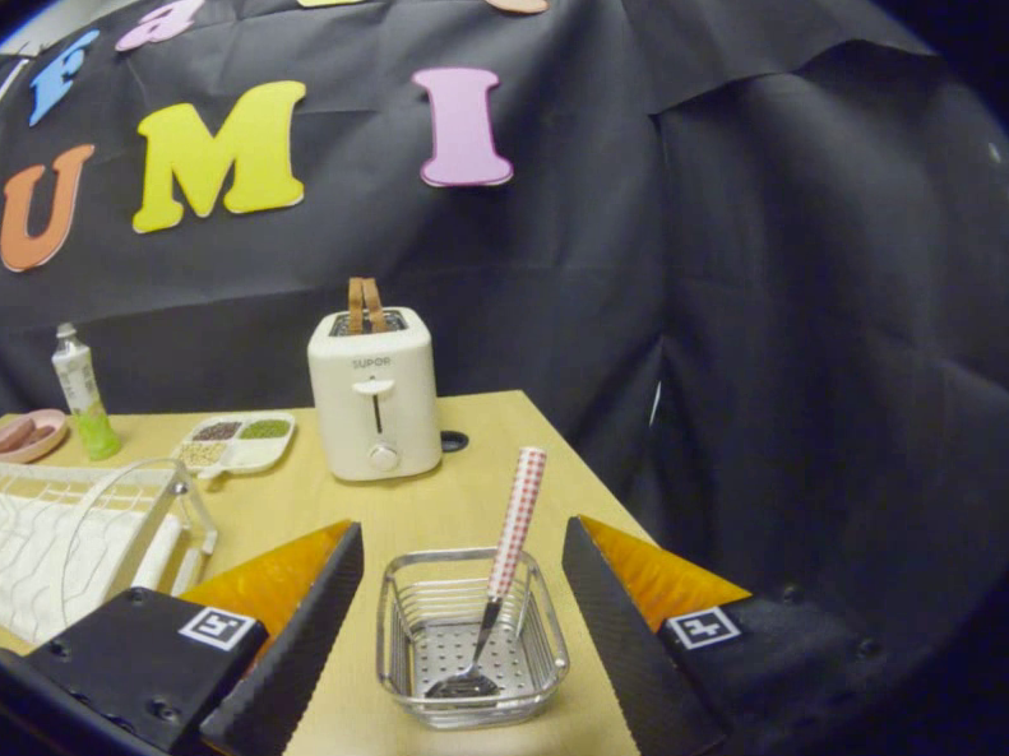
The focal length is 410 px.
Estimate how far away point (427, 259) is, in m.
0.707
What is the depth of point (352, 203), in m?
0.648
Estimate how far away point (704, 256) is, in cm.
65.4
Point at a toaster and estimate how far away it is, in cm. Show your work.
Position in the image: (370, 367)
Opposite edges: (314, 400), (434, 388)
Span in pixels = sqrt((434 - 314)^2 + (400 - 388)^2) = 121 px
Actual span: about 12.0 cm
Depth = focal length * actual span / span in pixels = 410 * 12.0 / 121 = 40.7 cm
